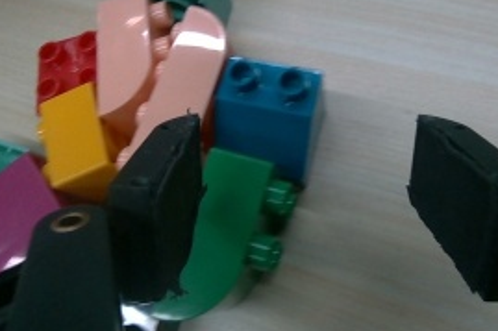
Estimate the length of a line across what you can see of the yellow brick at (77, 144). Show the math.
True size ~ 2.1 cm
Endpoints: (44, 150), (108, 139)
Size in pixels = sqrt((108 - 44)**2 + (150 - 139)**2) = 65 px
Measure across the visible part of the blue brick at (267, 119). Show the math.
True size ~ 3.3 cm
Endpoints: (215, 108), (316, 130)
Size in pixels = sqrt((316 - 215)**2 + (130 - 108)**2) = 103 px
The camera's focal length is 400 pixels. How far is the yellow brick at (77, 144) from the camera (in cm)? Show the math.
Depth = focal length * true size / size in pixels = 400 * 2.1 / 65 = 12.9 cm
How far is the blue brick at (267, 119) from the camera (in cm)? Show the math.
Depth = focal length * true size / size in pixels = 400 * 3.3 / 103 = 12.8 cm
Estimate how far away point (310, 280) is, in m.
0.131
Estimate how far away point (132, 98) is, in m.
0.130
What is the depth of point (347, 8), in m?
0.168
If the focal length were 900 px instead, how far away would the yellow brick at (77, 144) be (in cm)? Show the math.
Depth = focal length * true size / size in pixels = 900 * 2.1 / 65 = 29.1 cm
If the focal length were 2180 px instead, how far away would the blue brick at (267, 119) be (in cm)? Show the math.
Depth = focal length * true size / size in pixels = 2180 * 3.3 / 103 = 69.8 cm
